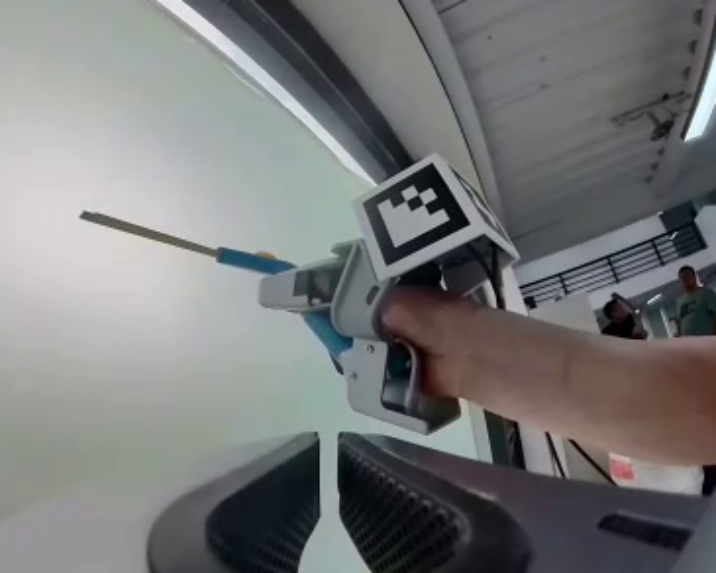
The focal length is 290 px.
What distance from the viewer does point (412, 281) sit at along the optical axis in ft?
0.639

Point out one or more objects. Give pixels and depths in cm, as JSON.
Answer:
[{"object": "squeegee", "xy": [183, 248], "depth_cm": 25.5}]

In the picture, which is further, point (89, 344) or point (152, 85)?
point (152, 85)

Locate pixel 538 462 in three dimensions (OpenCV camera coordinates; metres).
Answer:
(1.188, 1.114, 1.623)

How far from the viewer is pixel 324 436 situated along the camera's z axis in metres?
0.340

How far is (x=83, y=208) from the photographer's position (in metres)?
0.176

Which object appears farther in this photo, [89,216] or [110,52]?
[110,52]

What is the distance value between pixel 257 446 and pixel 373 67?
1277 millimetres

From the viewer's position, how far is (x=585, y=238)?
300.0 centimetres

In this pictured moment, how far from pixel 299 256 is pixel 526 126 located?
2.078m

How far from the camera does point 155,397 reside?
0.188 meters

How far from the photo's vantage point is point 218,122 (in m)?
0.360

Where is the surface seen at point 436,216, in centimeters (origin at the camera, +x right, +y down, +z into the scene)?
(4.5, -3.9, 16.5)

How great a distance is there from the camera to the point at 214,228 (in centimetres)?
29.9

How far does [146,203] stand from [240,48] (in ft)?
2.823

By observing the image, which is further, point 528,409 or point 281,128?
point 281,128

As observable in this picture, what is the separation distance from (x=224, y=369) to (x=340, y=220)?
414 millimetres

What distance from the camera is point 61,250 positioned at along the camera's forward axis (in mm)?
155
